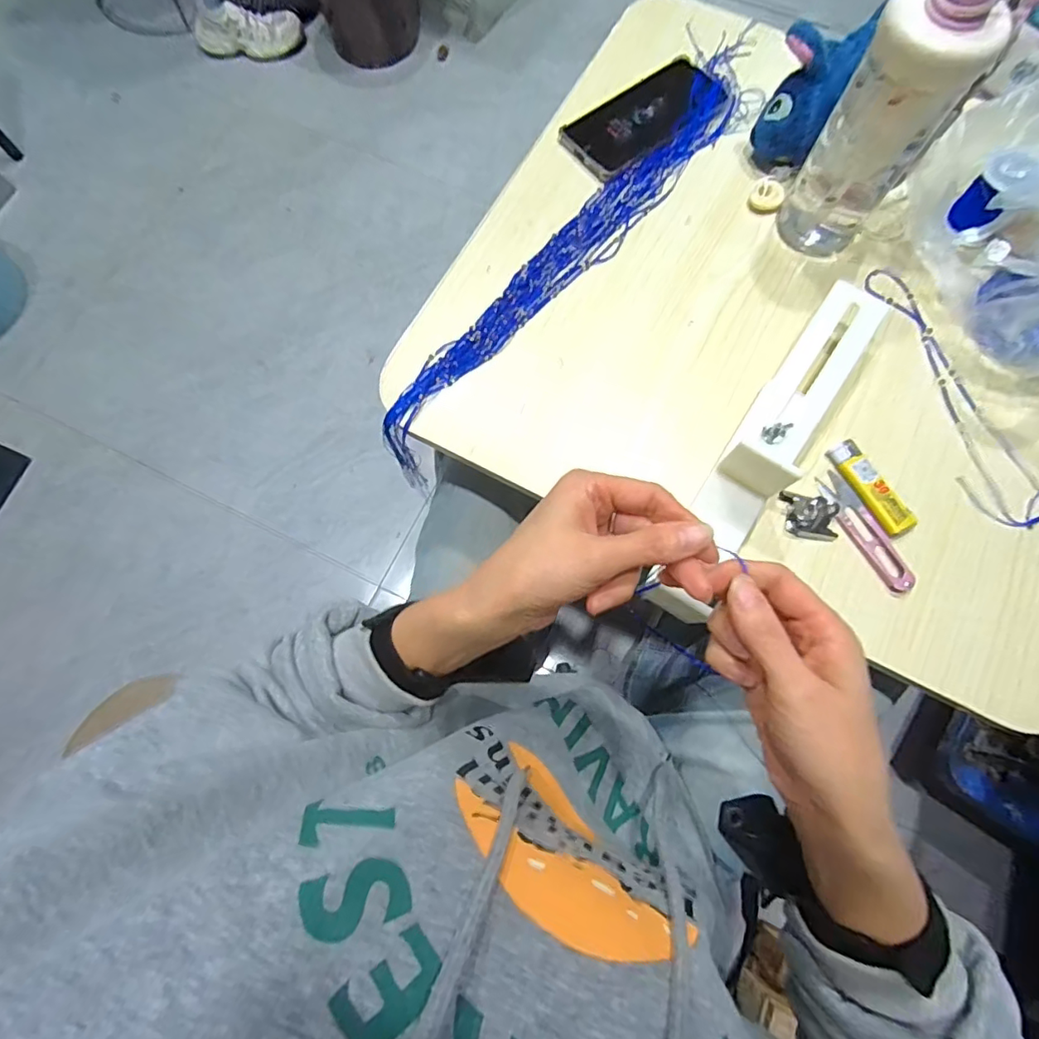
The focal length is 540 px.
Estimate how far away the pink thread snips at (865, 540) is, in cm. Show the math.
Edges: (818, 476), (909, 592)
True size across the view ≈ 11.4 cm
Apparent size = √((909 - 818)² + (592 - 476)²) = 147 px
Distance from the camera = focal length × true size / apparent size = 540 × 11.4 / 147 = 41.9 cm
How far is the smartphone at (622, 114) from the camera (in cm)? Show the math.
Edges: (568, 151), (699, 71)
True size across the view ≈ 15.0 cm
Apparent size = √((699 - 568)² + (151 - 71)²) = 153 px
Distance from the camera = focal length × true size / apparent size = 540 × 15.0 / 153 = 52.9 cm
